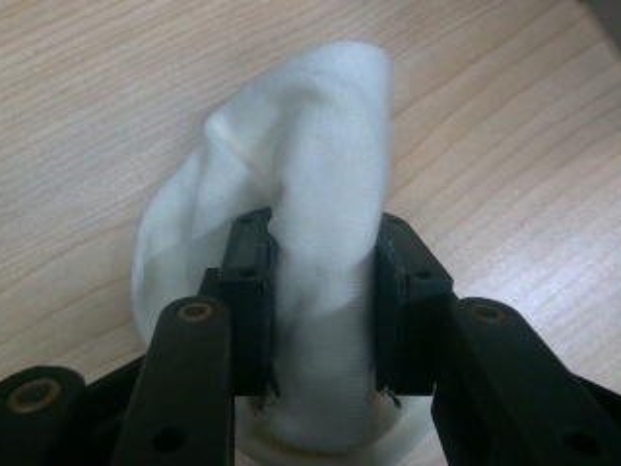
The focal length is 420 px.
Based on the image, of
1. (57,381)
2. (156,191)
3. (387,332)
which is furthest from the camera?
(156,191)

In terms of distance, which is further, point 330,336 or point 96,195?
point 96,195

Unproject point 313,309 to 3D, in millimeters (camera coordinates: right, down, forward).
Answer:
(0, 16, 89)

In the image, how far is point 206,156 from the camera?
3.94 inches

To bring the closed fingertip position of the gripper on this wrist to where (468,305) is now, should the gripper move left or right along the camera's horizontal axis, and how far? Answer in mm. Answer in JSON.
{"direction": "right", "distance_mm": 27}

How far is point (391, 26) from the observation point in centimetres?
12.8

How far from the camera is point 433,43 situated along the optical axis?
128 millimetres

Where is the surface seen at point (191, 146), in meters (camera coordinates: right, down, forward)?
(-0.031, -0.022, 0.108)

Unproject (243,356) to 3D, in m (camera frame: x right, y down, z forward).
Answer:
(-0.013, 0.023, 0.077)

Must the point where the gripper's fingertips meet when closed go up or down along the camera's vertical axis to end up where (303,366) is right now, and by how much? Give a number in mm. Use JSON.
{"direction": "down", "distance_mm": 21}

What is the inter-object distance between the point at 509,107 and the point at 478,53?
19 millimetres

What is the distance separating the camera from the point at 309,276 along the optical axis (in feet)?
0.292

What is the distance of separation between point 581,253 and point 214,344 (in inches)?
4.32

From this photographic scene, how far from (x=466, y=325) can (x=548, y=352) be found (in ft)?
0.039

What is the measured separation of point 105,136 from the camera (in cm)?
11.8

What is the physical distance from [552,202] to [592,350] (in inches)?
1.66

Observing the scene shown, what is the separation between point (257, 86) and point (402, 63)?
0.166 feet

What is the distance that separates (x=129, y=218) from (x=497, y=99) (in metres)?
0.112

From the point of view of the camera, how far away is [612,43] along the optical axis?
5.12 inches

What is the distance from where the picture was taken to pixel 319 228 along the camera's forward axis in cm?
8.9

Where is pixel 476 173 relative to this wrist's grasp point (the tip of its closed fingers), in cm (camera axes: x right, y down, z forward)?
(4.7, -2.5, 1.1)

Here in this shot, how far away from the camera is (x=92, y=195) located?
116mm

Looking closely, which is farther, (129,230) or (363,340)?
(129,230)

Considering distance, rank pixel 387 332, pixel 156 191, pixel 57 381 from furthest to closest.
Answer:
pixel 156 191
pixel 387 332
pixel 57 381

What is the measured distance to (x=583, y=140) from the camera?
128 millimetres

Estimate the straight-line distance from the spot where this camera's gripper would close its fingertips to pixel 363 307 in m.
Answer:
0.027
